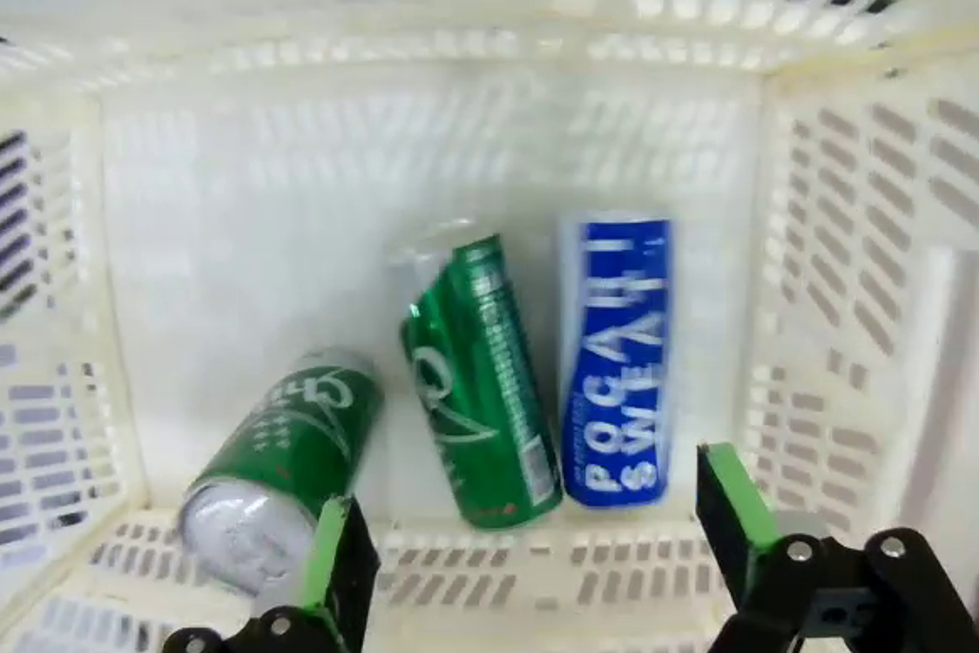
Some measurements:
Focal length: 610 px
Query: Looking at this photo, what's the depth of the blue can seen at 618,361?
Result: roughly 221 mm
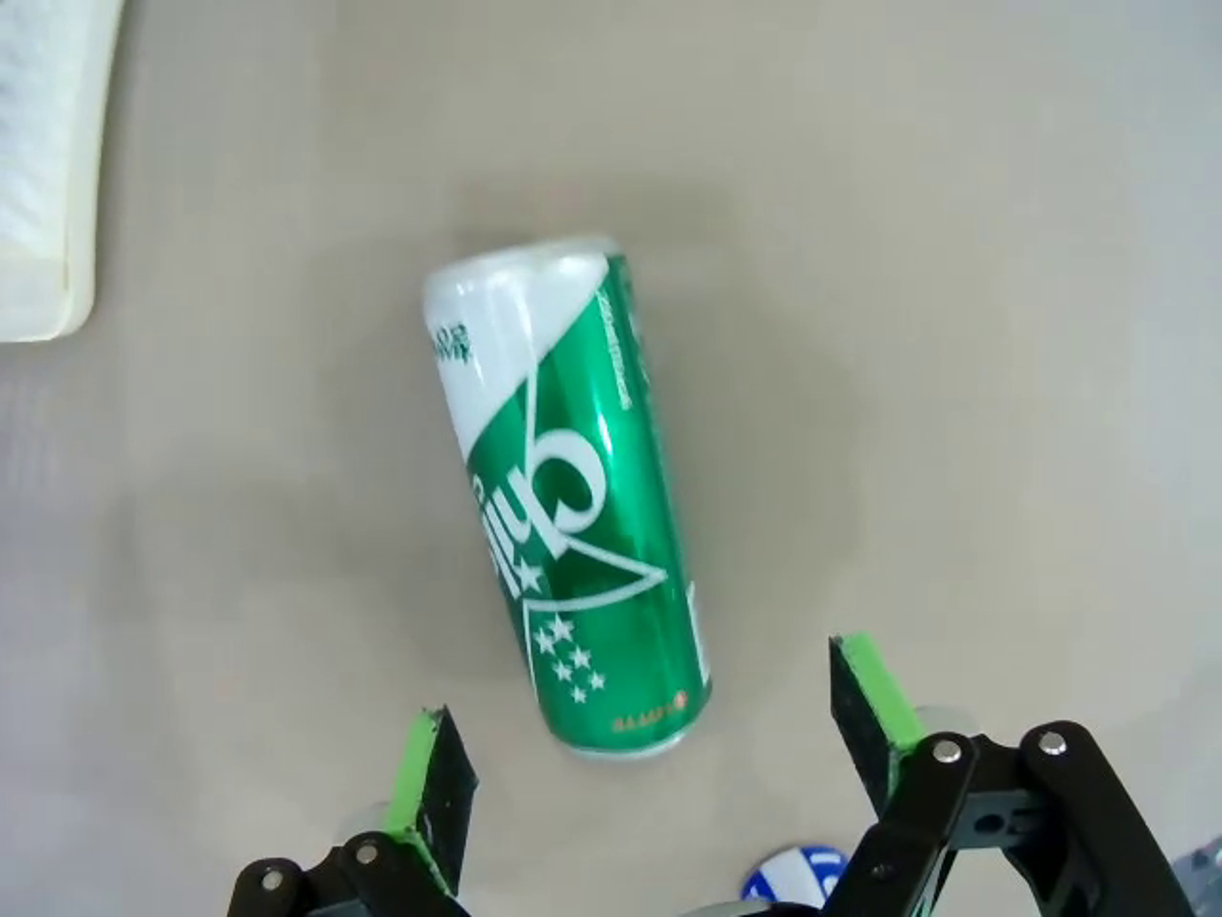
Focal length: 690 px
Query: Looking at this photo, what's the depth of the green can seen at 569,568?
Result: roughly 163 mm
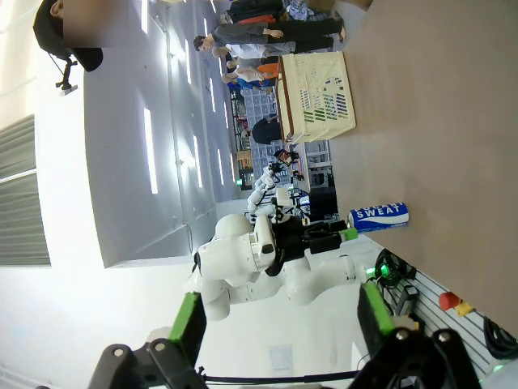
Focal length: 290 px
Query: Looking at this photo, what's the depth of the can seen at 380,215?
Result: roughly 557 mm
